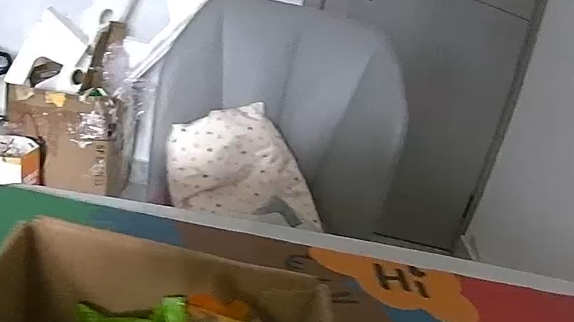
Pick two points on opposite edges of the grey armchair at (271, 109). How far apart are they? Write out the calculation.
Real size ≈ 45.4 cm
Opposite edges: (158, 86), (403, 137)
Size in pixels = √((403 − 158)² + (137 − 86)²) = 250 px
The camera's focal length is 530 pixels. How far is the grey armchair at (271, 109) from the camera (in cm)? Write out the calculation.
Depth = focal length × real size ÷ size in pixels = 530 × 45.4 ÷ 250 = 96.2 cm
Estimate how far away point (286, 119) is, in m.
1.03
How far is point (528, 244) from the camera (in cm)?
154.3
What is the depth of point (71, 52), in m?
1.64
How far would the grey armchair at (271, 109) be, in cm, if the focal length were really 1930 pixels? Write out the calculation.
Depth = focal length × real size ÷ size in pixels = 1930 × 45.4 ÷ 250 = 350.5 cm
